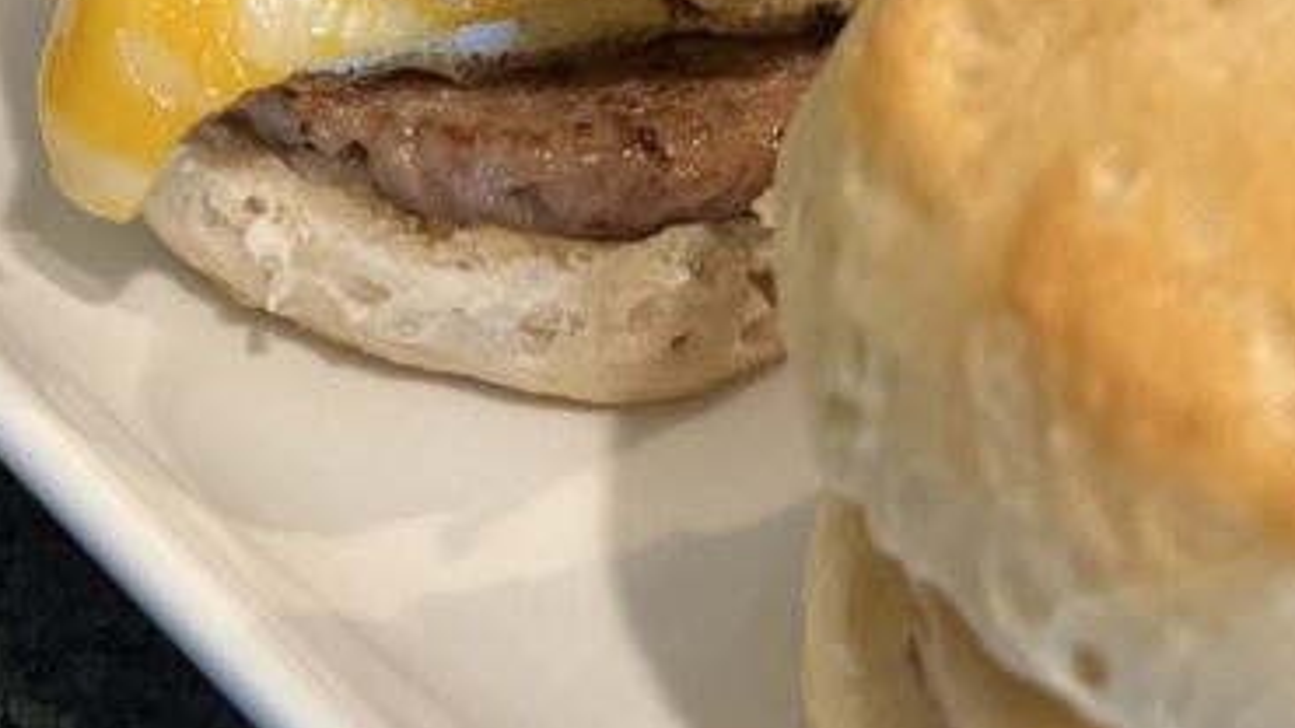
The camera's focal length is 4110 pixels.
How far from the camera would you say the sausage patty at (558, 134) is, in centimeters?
32.8
